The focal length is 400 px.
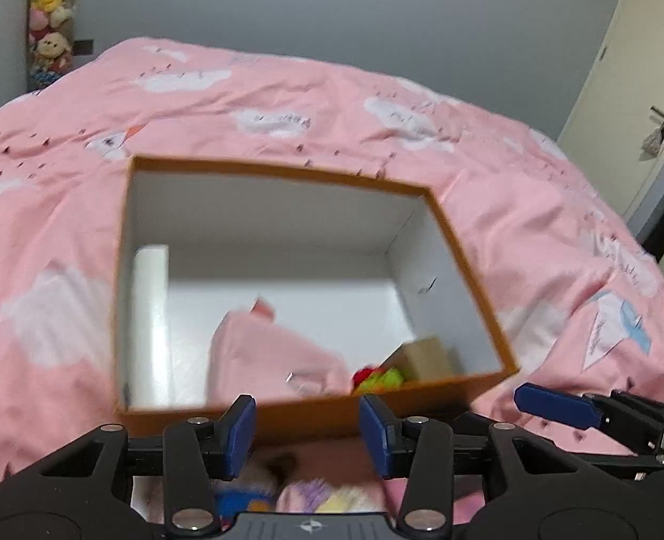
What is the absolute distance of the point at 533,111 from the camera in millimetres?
2211

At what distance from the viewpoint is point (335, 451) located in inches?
11.83

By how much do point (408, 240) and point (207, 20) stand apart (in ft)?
6.317

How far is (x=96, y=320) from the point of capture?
0.277m

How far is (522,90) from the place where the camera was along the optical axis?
6.949 feet

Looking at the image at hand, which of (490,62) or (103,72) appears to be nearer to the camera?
(103,72)

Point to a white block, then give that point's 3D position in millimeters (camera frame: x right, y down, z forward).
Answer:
[152,322], at (-133, 37, 271)

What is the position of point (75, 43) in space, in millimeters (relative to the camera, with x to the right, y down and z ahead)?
(-1376, -1310, 1587)

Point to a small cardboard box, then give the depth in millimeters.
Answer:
[425, 360], 335 millimeters

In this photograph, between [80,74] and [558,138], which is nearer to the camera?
[80,74]

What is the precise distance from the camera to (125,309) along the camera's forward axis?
267 mm

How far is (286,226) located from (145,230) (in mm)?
144

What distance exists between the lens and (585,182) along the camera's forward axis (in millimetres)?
1179

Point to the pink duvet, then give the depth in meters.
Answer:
(16, 253), 0.301 meters

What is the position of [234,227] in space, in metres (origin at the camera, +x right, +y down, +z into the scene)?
(-0.097, -0.043, 0.388)

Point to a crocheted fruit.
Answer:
(377, 378)

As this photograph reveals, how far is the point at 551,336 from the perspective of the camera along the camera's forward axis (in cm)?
41.5

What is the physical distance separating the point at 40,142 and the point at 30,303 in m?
0.409

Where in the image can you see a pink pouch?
(271, 353)

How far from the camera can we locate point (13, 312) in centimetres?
23.5

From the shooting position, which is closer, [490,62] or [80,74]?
[80,74]

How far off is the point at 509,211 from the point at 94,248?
0.527 meters

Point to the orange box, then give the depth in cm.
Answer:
(303, 416), 23.9 cm
